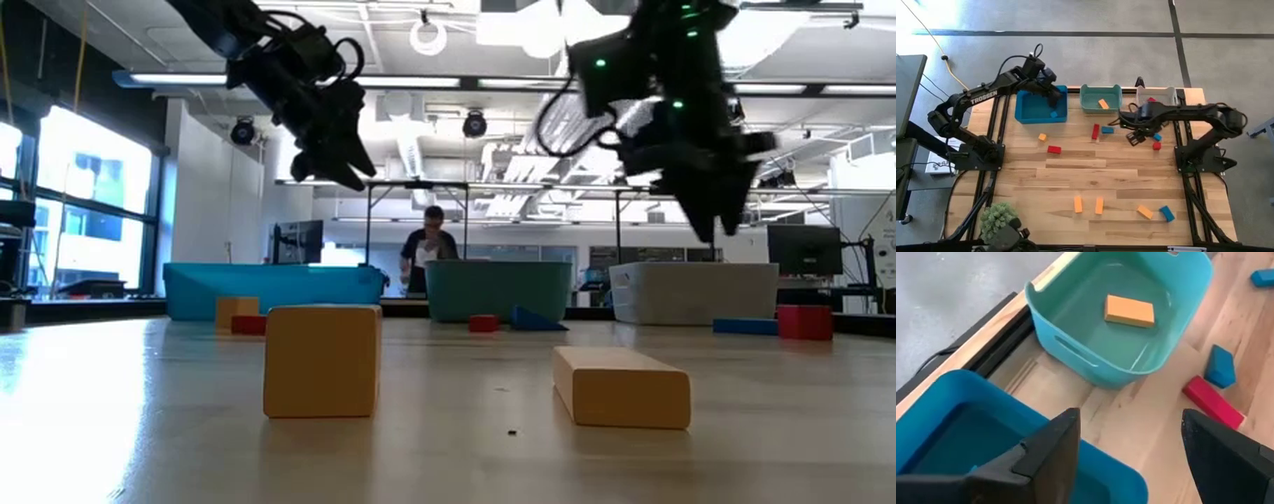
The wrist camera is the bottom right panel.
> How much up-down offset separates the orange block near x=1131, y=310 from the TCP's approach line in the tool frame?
0.5in up.
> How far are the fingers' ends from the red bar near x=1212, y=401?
9.6in.
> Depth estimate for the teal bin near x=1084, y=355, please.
9.9in.
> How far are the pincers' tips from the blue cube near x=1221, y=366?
10.5in.
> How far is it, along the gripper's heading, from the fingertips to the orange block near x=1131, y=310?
10.0in.
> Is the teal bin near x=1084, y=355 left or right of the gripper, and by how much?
1.4in left.
